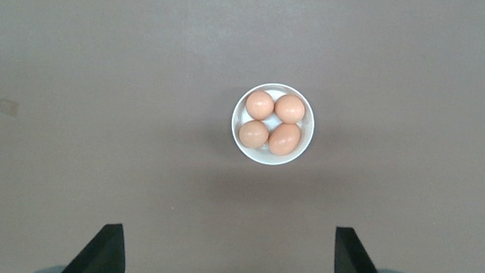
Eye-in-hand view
When carrying the brown egg near x=284, y=141 past obstacles, does the arm need less clearance than with the white bowl near x=261, y=155?
=> Yes.
In a smallest-to-largest lineup, would putting the white bowl near x=261, y=155 before the brown egg near x=284, y=141 be a mistake?
=> Yes.
